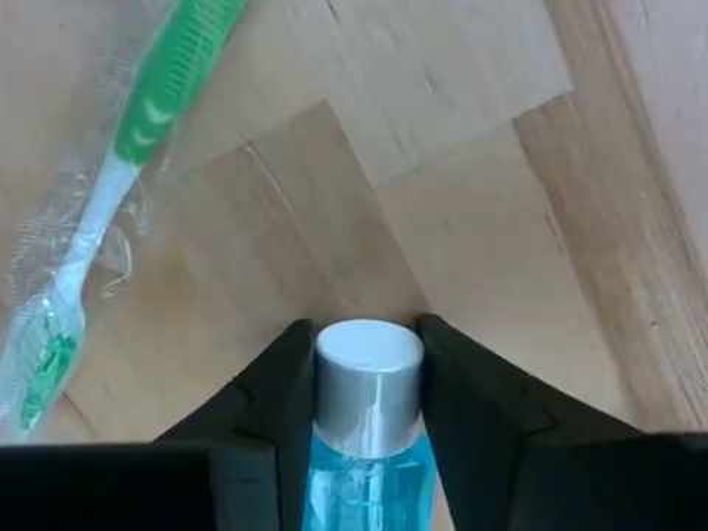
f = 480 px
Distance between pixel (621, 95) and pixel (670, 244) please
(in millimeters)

That's roughly 32 mm.

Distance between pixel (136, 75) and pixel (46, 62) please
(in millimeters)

That's roughly 17 mm.

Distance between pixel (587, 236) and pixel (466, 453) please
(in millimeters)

That's roughly 49 mm.

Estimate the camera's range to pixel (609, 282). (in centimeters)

10.1 cm from the camera.

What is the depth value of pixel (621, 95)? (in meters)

Approximately 0.090 m.

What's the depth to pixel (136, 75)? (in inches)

Somewhere near 3.4 in.

